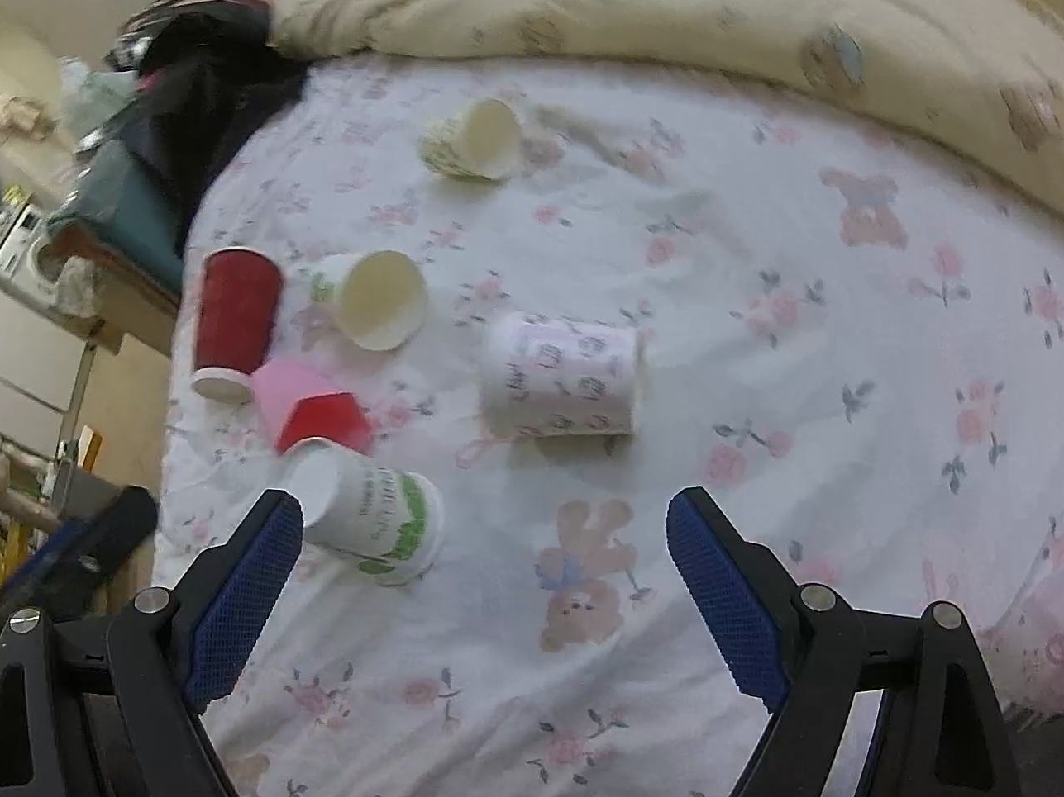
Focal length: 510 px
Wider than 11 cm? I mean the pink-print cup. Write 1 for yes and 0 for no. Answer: 0
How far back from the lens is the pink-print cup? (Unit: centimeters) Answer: 23.2 cm
